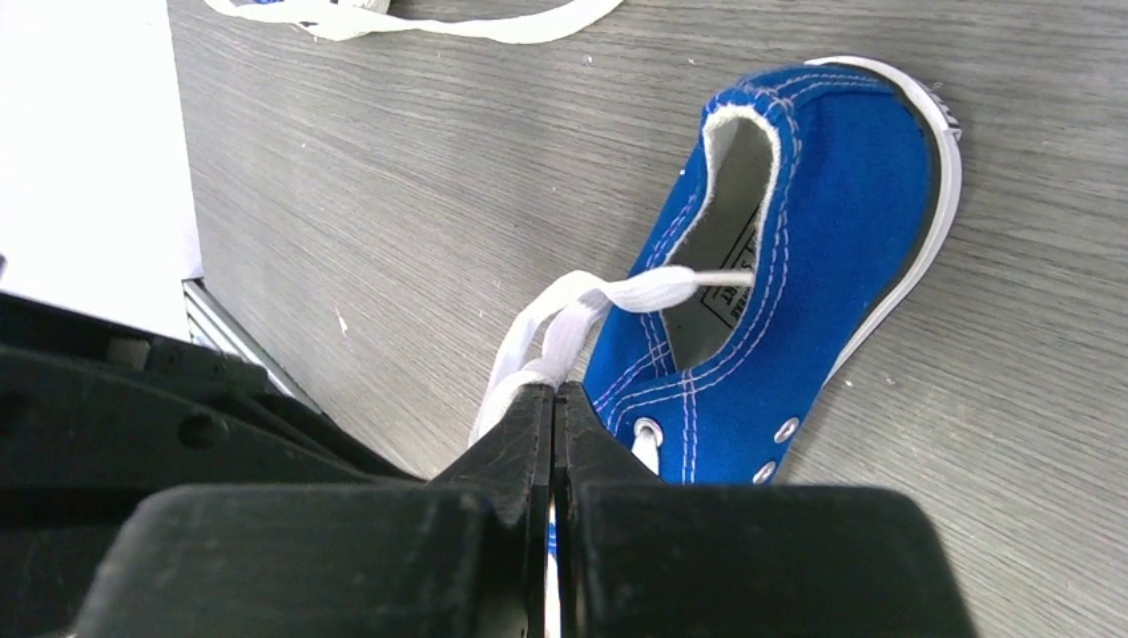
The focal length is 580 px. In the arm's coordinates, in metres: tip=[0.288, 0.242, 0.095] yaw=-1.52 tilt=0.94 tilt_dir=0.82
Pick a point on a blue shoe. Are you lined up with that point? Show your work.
Blue shoe: at (816, 193)
Where the gripper would land if lowered vertically: (613, 364)
Offset right in the image ≈ 0.056 m
Offset up in the image ≈ 0.050 m
Image right, in the arm's axes = (cos(yaw), sin(yaw)) = (cos(-1.52), sin(-1.52)) = (0.051, -0.999)
Image up, in the arm's axes = (-sin(yaw), cos(yaw)) = (0.999, 0.051)
Move = offset right × image right + offset up × image up = 0.056 × (0.051, -0.999) + 0.050 × (0.999, 0.051) = (0.053, -0.053) m
New position = tip + move = (0.288, 0.242) + (0.053, -0.053) = (0.341, 0.189) m
Distance to move = √(0.053² + (-0.053)²) = 0.075 m
Lined up (within 0.02 m)? 0.075 ≥ 0.02, so no
